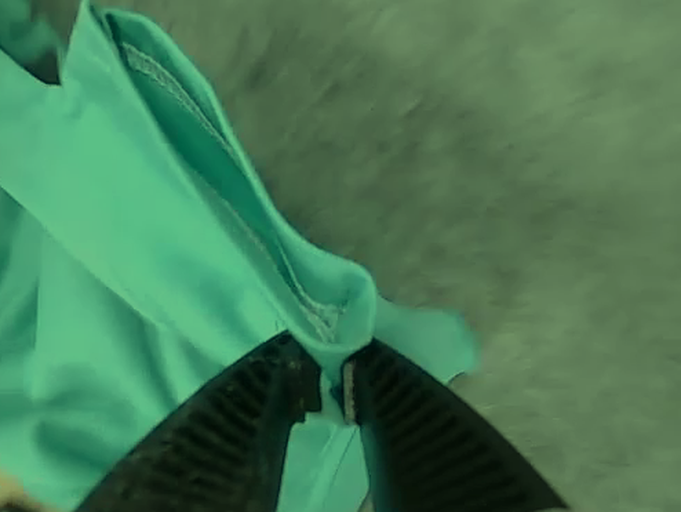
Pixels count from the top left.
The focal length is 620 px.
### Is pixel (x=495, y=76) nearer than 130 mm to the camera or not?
no

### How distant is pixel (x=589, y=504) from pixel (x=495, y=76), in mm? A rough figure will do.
~189 mm

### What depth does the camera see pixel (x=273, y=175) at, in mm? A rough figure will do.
Looks like 227 mm.

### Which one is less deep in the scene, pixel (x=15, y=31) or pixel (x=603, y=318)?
Pixel (x=15, y=31).

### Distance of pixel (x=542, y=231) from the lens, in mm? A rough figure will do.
That's 236 mm.

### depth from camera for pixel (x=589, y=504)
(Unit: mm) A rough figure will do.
About 273 mm from the camera.

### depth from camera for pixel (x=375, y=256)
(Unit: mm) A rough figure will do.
Its depth is about 237 mm.

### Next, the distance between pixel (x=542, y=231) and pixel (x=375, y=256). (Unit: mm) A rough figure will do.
Straight line: 64 mm.

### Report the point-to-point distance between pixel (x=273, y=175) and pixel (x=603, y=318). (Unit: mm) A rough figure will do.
About 142 mm.

